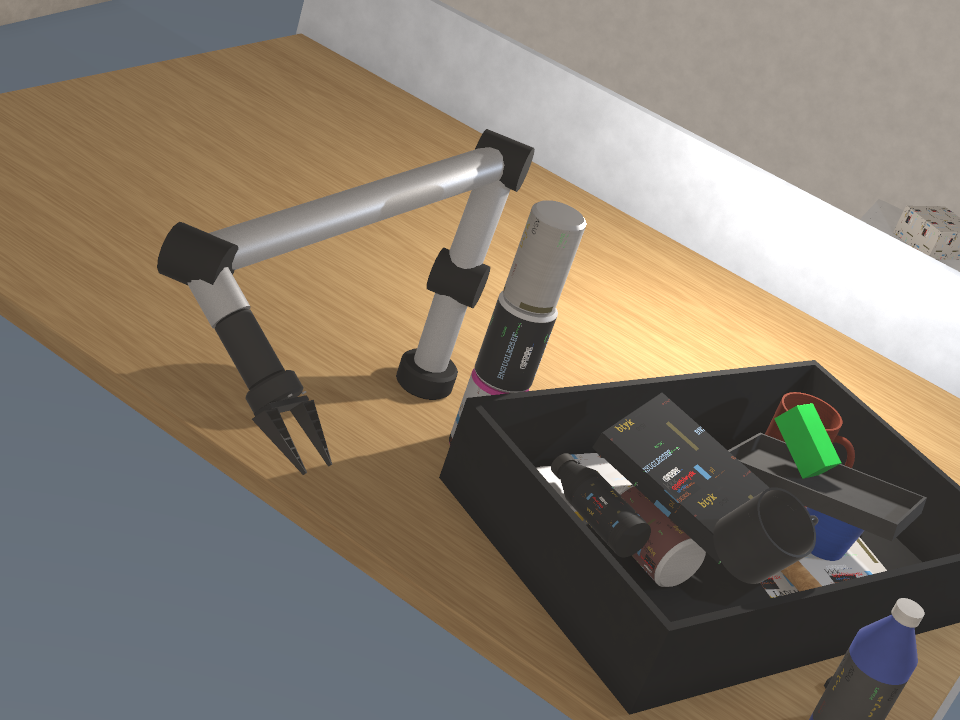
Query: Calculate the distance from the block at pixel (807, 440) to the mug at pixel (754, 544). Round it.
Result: 0.3 m
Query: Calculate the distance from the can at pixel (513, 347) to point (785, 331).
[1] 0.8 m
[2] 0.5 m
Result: 1
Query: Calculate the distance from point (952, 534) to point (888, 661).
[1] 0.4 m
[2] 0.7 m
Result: 1
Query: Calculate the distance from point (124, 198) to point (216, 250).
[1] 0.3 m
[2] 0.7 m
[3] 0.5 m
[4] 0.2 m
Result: 2
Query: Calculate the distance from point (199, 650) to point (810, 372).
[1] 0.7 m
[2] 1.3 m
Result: 2
